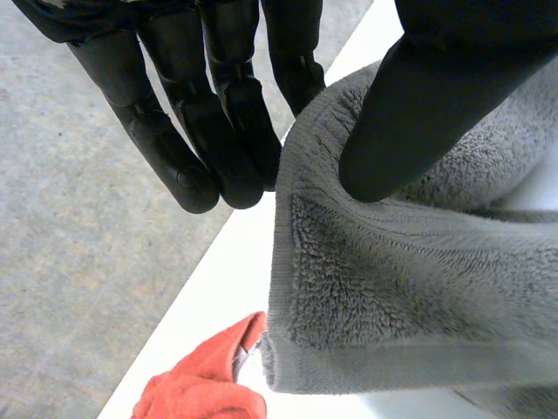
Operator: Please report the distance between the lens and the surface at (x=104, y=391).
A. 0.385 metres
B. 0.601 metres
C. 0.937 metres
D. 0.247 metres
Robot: B.
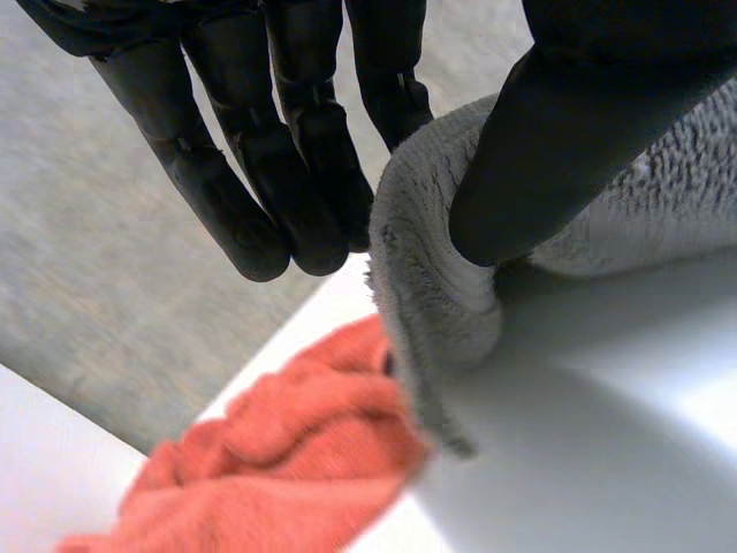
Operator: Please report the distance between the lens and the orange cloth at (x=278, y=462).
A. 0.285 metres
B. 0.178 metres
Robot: A.
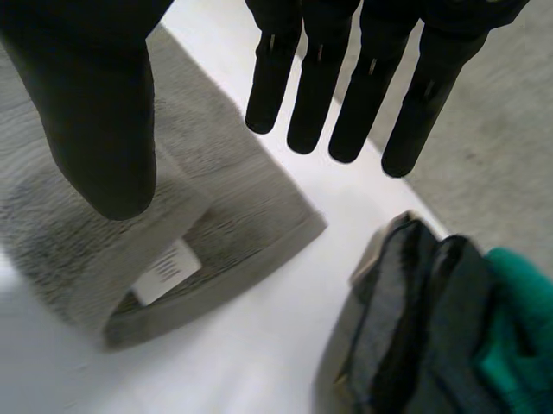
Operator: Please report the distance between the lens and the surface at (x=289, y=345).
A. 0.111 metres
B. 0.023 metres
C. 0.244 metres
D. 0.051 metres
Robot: C.
